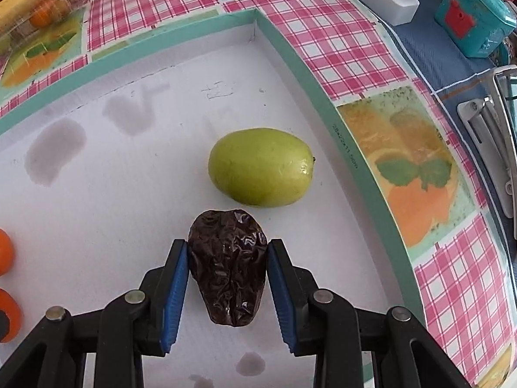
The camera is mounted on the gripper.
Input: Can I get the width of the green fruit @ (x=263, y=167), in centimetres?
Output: It measures about 4.9 centimetres.
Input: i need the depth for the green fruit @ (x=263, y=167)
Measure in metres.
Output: Estimated at 0.113 metres.
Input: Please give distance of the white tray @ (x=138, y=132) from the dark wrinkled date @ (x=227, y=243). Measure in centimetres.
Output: The distance is about 9.8 centimetres.
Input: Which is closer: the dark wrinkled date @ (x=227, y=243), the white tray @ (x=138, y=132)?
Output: The dark wrinkled date is nearer the lens.
